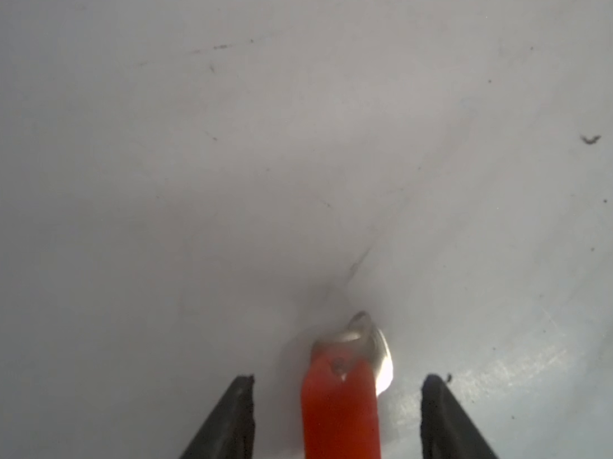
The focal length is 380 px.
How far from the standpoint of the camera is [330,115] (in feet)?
0.368

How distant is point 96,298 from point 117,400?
28mm

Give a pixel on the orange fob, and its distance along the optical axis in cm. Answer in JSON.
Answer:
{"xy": [340, 439], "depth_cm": 11.4}

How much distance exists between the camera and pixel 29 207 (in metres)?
0.113

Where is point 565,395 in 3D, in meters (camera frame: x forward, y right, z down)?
(0.121, 0.084, 0.050)

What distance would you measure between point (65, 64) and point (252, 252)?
2.90 inches

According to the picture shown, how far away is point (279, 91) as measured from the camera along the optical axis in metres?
0.111

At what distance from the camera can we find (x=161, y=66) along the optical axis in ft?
0.362

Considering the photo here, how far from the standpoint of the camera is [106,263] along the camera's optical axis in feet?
0.376

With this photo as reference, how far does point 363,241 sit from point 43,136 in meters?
0.096

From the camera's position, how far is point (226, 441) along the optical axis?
0.257ft

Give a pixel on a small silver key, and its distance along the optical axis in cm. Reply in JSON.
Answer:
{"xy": [365, 353], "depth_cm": 11.8}

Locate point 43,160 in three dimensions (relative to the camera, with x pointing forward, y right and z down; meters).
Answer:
(0.112, -0.074, -0.019)

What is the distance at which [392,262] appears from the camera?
11.6 centimetres

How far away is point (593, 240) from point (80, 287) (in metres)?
0.158

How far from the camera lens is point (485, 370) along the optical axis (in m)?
0.120
